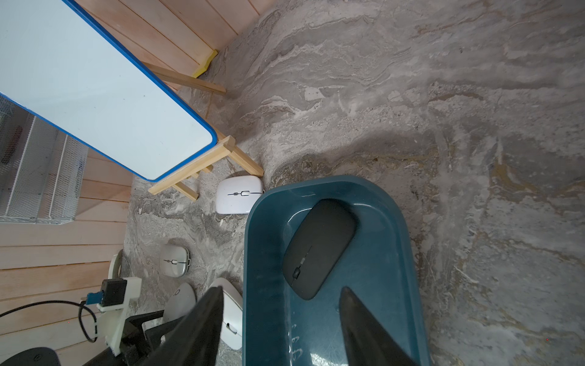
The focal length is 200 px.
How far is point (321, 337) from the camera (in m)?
0.232
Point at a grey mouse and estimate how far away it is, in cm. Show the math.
Location: (326, 231)
Edge pixels: (290, 286), (343, 205)
Apparent size = √((343 − 290)² + (286 − 205)²) = 97 px
Actual size ≈ 10.8 cm
Distance from the camera = focal length × actual size / apparent size = 200 × 10.8 / 97 = 22.3 cm
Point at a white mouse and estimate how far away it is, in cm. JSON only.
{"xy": [175, 261], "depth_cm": 41.9}
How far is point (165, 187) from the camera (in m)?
0.357
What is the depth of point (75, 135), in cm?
31.1
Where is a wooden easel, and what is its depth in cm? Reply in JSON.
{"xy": [226, 149], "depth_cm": 26.2}
